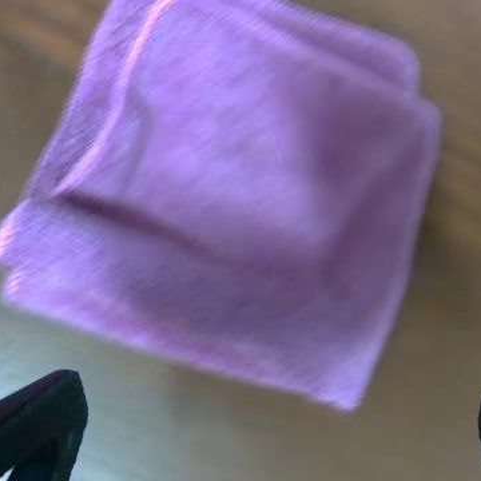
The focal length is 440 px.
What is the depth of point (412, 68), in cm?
20.1
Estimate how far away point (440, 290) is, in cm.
21.3
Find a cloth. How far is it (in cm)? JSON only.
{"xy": [205, 235], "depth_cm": 17.2}
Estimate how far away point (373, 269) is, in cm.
18.5
